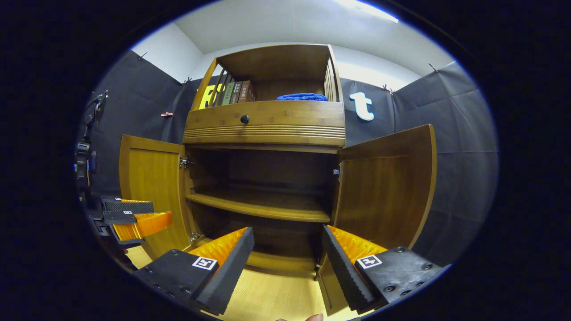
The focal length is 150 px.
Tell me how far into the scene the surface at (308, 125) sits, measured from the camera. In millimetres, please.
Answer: Roughly 350 mm
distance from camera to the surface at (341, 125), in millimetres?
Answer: Roughly 340 mm
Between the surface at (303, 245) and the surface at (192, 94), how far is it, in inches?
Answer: Roughly 52.8 in
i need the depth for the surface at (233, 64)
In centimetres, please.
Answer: Roughly 51.9 cm
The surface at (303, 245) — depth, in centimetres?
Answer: Roughly 58.2 cm
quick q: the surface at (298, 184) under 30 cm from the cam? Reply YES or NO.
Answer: NO
